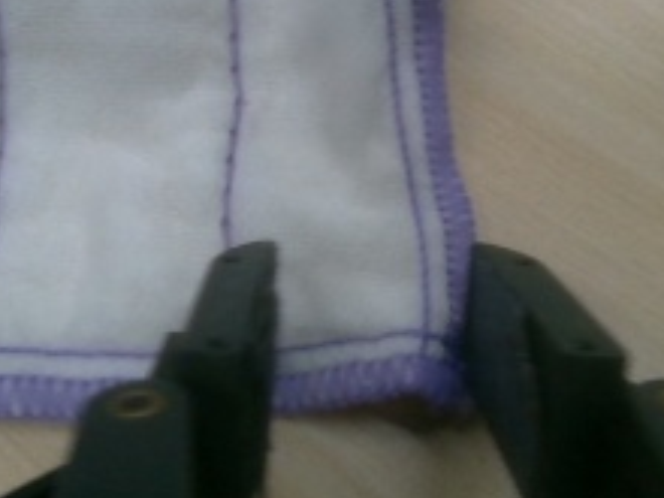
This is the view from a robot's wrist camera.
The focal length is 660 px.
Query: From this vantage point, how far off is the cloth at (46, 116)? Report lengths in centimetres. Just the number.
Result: 11.0
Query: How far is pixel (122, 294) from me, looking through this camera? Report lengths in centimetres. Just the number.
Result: 9.7
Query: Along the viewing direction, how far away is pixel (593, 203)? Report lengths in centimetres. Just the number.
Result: 12.2
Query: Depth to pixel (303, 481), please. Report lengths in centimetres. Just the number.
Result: 10.4
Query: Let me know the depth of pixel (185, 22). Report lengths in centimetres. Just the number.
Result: 11.3
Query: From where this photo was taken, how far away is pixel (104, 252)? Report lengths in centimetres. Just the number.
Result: 10.0
